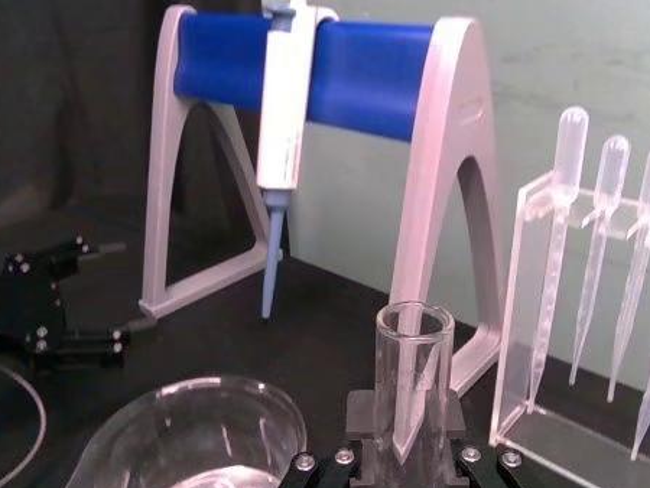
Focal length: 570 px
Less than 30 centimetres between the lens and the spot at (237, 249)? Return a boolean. false
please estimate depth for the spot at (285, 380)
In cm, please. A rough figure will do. about 47 centimetres
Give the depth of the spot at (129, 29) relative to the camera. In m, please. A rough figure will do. about 0.78 metres
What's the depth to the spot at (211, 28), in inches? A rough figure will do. about 18 inches
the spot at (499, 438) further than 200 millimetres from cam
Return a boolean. true
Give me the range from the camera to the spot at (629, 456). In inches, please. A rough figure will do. about 14 inches
